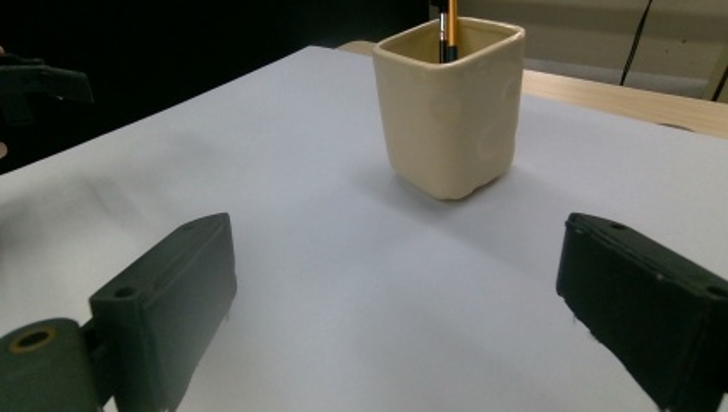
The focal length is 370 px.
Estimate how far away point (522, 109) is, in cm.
37.4
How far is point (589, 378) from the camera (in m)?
0.177
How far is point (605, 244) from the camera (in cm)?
7.9
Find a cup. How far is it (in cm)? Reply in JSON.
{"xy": [448, 102], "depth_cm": 22.8}
